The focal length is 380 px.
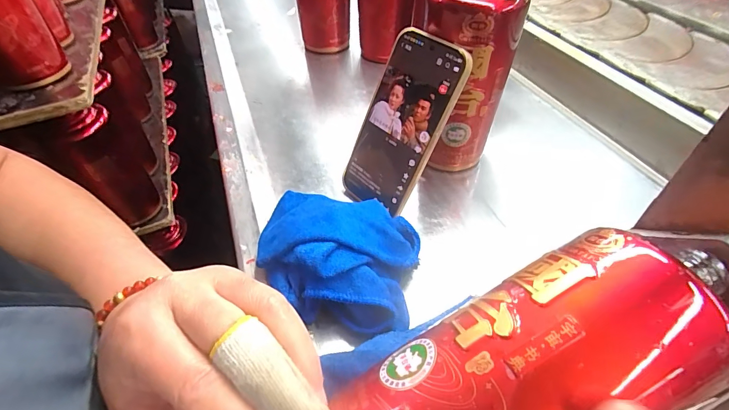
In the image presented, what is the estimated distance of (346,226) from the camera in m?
0.297

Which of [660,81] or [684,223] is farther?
[660,81]

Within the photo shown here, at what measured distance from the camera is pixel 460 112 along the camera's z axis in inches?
13.53

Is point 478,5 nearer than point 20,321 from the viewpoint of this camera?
No

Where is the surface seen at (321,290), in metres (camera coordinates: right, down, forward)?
(-0.031, 0.061, 0.269)

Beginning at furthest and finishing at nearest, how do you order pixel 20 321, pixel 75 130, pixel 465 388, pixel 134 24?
pixel 134 24
pixel 75 130
pixel 20 321
pixel 465 388

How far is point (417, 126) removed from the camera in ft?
1.052

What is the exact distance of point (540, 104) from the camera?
1.582ft

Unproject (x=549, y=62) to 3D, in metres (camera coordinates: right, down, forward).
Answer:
(0.266, -0.204, 0.536)

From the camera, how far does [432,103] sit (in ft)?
1.023

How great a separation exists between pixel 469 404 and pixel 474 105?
10.35 inches

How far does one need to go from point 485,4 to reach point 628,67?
0.305 m

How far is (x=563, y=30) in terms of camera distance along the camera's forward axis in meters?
0.553

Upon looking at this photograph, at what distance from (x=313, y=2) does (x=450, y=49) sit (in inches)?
16.67

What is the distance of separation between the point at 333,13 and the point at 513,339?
1.731ft

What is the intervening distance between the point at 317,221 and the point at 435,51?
0.168 meters

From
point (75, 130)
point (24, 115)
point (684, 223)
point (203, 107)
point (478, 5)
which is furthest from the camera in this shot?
point (203, 107)

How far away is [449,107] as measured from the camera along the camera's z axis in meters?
0.300

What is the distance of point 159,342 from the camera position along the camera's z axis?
153 mm

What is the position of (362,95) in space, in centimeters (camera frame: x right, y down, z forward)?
(-0.2, -15.0, 51.7)

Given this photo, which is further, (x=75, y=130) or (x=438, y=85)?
(x=75, y=130)

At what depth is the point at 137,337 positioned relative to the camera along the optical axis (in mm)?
155

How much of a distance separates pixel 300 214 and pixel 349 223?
0.166ft
